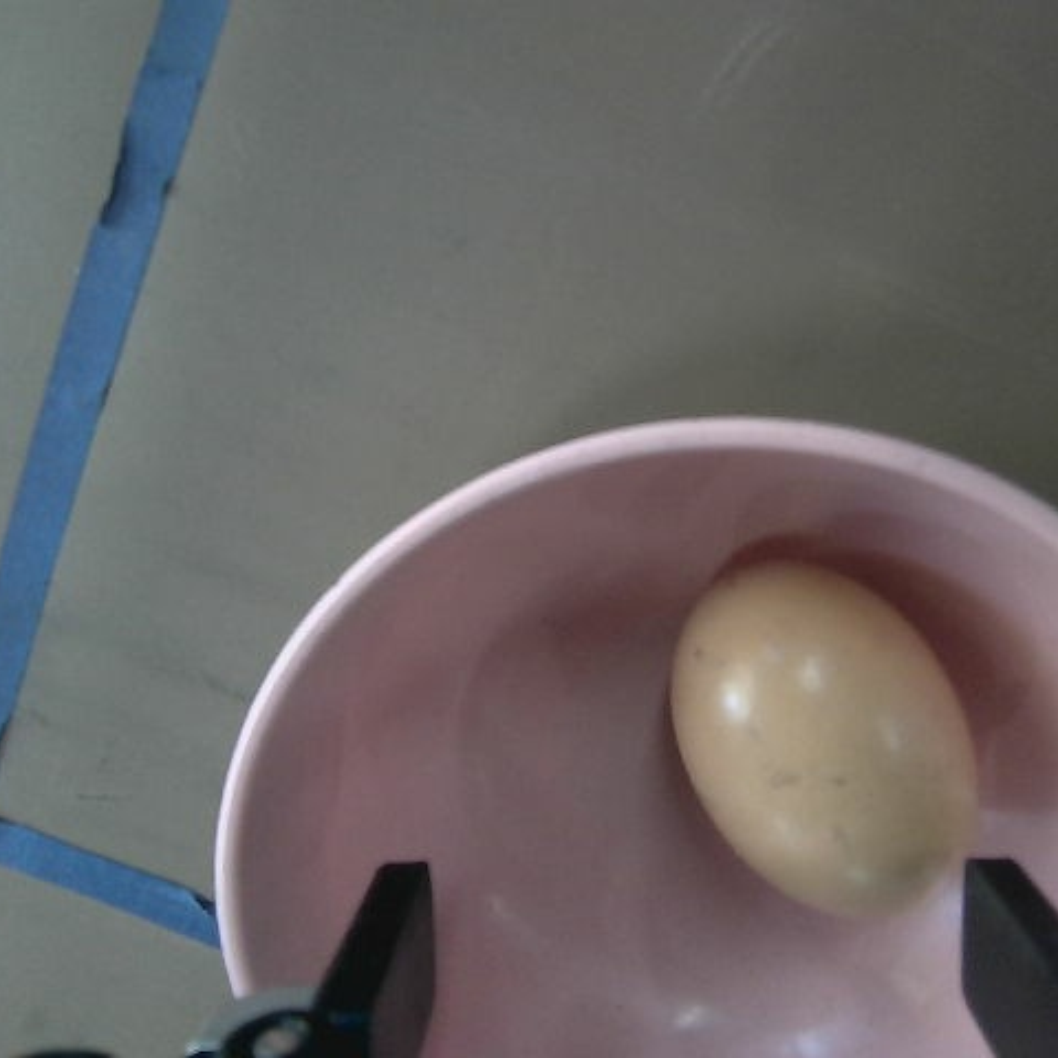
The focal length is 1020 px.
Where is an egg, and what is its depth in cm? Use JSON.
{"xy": [816, 710], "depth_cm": 14.7}
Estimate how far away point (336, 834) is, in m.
0.151
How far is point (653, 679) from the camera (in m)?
0.173
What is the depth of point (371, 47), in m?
0.160
